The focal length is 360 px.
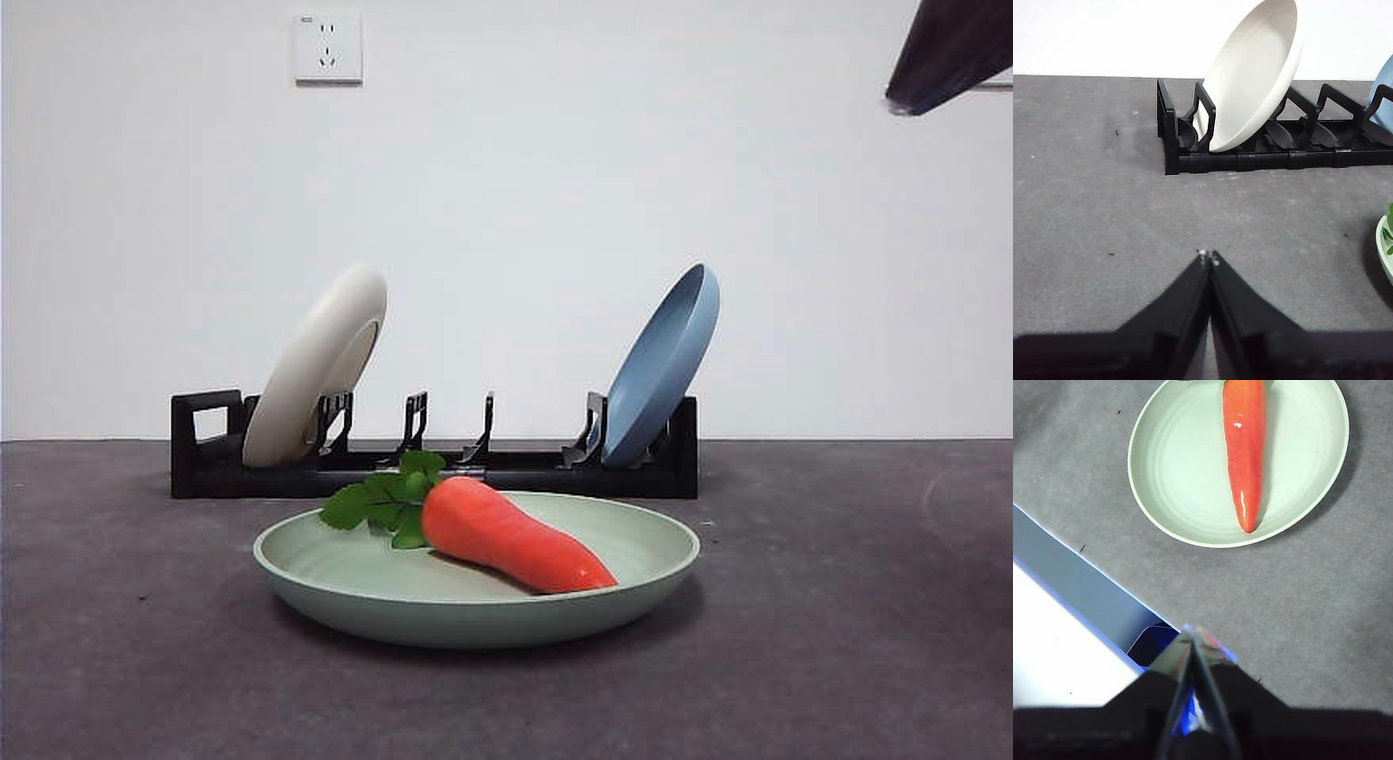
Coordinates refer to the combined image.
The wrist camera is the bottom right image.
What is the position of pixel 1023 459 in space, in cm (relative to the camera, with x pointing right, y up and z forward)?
(-21.4, 13.2, 42.2)

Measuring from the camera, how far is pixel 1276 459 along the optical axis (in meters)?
0.329

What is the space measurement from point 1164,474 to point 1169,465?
12 millimetres

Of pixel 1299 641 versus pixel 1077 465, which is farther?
pixel 1077 465

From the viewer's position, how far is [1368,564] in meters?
0.288

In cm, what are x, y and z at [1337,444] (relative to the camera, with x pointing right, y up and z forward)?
(11.0, 10.3, 29.8)

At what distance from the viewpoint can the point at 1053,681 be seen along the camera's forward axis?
34.8 centimetres

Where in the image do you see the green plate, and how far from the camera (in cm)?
[1179, 467], 35.8 cm

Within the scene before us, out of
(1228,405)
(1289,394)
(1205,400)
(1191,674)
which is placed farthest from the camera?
(1205,400)

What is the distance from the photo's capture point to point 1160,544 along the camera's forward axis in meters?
0.347

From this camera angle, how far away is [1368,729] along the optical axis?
0.183ft

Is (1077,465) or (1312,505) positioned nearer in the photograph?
(1312,505)

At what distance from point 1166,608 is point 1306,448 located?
0.629 ft

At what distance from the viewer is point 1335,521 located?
0.997 feet

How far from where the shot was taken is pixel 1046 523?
0.390m

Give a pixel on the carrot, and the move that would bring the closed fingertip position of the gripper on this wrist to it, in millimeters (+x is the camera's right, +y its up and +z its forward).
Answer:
(1243, 448), offset (39, 130, 173)

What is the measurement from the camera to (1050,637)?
360mm

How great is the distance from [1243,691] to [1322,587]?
0.226 m

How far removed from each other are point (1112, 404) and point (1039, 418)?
10.1 centimetres
